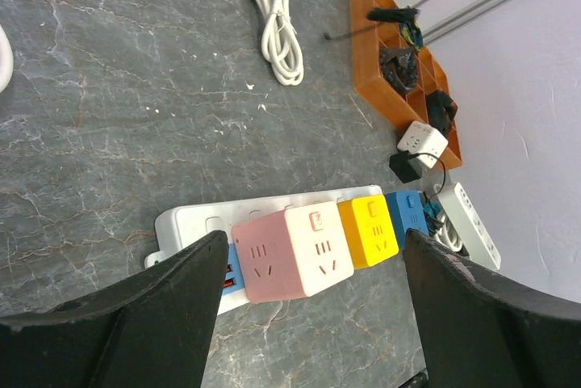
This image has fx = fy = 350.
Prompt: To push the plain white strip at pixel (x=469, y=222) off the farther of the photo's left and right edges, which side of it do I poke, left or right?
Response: right

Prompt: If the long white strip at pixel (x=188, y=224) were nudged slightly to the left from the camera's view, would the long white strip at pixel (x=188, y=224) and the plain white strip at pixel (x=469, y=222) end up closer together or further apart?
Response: further apart

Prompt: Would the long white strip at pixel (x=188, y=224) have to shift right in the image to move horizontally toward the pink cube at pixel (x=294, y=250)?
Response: yes

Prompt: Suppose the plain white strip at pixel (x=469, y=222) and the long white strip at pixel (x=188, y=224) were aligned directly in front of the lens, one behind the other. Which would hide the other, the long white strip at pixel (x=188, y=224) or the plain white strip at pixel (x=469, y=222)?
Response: the long white strip

